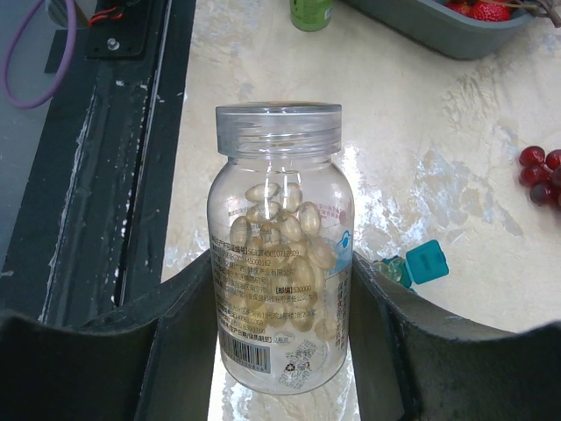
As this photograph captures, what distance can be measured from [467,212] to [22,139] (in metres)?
0.47

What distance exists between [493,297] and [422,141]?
0.535 ft

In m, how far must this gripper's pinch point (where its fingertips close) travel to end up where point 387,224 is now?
0.20

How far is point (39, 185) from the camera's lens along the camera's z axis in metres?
0.35

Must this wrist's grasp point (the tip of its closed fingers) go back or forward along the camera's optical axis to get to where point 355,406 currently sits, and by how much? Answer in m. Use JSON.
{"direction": "forward", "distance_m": 0.128}

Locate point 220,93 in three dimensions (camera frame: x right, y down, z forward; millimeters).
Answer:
(-75, -138, 387)

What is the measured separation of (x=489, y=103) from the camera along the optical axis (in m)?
0.36

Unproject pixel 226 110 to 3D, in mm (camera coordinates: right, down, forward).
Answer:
(-17, -30, 98)

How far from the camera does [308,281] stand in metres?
0.10

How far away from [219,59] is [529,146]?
0.34 metres

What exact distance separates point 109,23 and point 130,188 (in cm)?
22.2

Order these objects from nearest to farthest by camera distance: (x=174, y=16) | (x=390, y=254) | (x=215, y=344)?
(x=215, y=344)
(x=390, y=254)
(x=174, y=16)

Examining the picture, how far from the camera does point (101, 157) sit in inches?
14.20

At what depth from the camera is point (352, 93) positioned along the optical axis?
1.240 ft

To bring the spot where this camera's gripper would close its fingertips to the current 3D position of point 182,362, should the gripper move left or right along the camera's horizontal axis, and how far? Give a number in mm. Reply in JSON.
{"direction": "left", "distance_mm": 25}

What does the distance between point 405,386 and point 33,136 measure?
1.452 ft

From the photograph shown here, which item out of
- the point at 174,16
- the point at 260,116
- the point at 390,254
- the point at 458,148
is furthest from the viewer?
the point at 174,16

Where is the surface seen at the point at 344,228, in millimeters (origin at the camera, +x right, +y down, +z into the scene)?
(18, 4, 110)

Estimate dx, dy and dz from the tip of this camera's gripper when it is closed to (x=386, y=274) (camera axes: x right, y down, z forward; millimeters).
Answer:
(85, 32, 143)

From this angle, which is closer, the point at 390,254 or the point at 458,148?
the point at 390,254

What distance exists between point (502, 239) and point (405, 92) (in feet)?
0.59

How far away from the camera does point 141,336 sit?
0.06 m

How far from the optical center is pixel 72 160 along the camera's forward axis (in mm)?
359

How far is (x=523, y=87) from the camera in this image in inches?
14.58

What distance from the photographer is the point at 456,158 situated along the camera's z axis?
34.6 cm

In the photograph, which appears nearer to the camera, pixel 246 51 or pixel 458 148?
pixel 458 148

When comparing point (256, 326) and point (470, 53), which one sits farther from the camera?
point (470, 53)
